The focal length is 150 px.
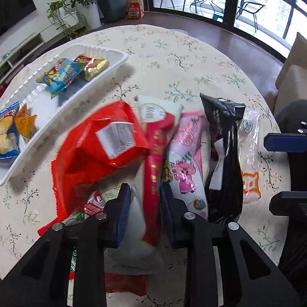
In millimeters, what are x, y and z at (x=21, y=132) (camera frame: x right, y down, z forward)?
(-185, -29, 142)

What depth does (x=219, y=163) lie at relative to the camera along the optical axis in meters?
0.110

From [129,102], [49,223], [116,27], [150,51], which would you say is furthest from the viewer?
[116,27]

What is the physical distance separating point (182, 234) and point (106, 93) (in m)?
0.193

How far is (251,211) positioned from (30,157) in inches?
10.65

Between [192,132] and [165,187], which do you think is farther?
[192,132]

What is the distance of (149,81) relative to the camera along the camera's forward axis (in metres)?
0.197

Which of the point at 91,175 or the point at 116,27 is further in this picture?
the point at 116,27

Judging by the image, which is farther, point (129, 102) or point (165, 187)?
point (129, 102)

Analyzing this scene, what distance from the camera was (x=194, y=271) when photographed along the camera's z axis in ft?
0.136

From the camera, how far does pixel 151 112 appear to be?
0.125 m

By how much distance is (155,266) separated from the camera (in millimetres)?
96

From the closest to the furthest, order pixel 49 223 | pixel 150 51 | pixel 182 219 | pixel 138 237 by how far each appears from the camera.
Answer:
pixel 182 219
pixel 138 237
pixel 49 223
pixel 150 51

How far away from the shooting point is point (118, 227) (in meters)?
0.068

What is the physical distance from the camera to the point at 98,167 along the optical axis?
0.354 ft

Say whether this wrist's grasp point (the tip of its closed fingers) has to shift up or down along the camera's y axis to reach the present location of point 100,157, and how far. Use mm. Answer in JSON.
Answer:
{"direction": "up", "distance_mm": 29}

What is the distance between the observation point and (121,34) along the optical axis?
276 mm

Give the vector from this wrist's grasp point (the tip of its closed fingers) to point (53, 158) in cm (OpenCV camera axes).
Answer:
(-10.9, -2.6, 1.2)

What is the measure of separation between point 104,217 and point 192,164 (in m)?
0.077

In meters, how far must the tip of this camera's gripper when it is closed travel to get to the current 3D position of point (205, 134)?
0.083

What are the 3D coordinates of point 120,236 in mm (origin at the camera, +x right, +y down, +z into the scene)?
(-17, 44, 67)

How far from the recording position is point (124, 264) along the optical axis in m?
0.091

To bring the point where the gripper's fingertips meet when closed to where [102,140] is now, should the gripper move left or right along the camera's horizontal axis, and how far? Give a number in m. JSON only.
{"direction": "left", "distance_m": 0.031}

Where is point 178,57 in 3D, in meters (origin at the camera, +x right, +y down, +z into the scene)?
(0.047, -0.172, 0.220)

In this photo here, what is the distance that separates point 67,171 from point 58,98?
0.560 ft

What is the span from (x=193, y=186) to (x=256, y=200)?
3.30 inches

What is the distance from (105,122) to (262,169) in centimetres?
17.4
